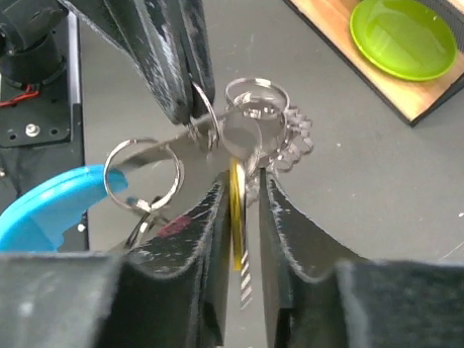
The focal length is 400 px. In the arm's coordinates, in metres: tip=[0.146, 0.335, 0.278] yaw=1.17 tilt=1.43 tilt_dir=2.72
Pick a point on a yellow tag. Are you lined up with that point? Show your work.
Yellow tag: at (235, 191)
Where the gripper would land if lowered straight down: (202, 295)
Error right in the picture ≈ -0.006 m, ignoring height (the point only appears right of the landing spot because of the viewpoint)
Error up in the picture ≈ -0.010 m, ignoring height (the point only appears above the landing spot because of the viewpoint)
Picture right, in the arm's axes = (cos(yaw), sin(yaw)) = (cos(1.17), sin(1.17)) = (0.390, 0.921)
Picture up, in the arm's axes = (-sin(yaw), cos(yaw)) = (-0.921, 0.390)
Move = error right * picture right + error up * picture up = -0.006 * (0.390, 0.921) + (-0.010) * (-0.921, 0.390) = (0.007, -0.009) m
Goal = tip + move = (0.146, 0.335) + (0.007, -0.009) = (0.153, 0.326) m
Length of the move = sqrt(0.007^2 + (-0.009)^2) = 0.011 m
Lined up (within 0.02 m)? 0.011 < 0.02, so yes
